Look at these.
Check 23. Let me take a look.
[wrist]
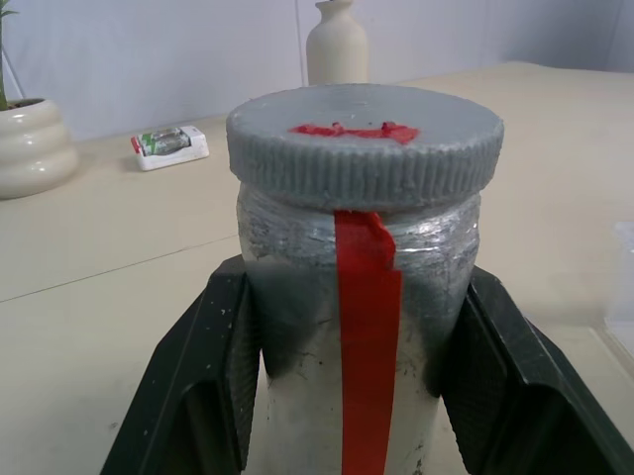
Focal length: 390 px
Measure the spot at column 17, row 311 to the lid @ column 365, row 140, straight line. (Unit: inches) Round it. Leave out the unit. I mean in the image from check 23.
8
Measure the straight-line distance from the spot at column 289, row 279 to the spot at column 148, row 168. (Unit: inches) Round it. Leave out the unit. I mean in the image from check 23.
14
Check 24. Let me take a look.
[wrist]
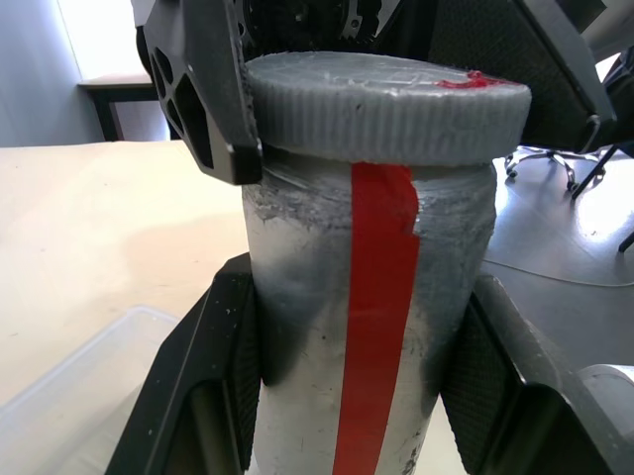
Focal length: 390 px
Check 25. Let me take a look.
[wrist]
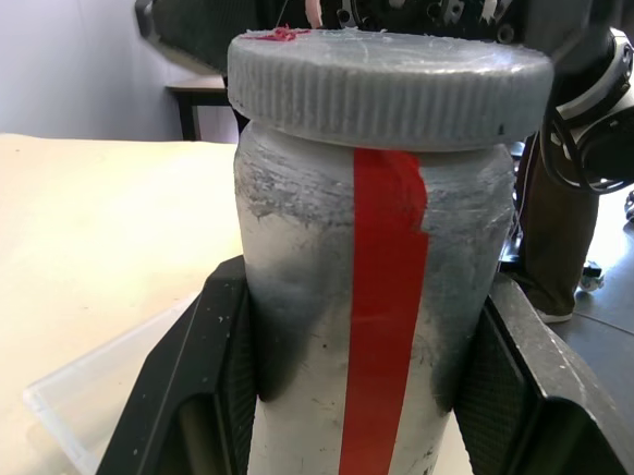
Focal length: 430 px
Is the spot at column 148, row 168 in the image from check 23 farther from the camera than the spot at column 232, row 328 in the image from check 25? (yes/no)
yes
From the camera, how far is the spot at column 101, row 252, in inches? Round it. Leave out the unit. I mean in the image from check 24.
13
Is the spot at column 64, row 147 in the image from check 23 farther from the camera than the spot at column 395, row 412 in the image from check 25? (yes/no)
yes
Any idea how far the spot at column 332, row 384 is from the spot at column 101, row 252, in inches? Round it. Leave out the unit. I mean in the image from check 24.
13
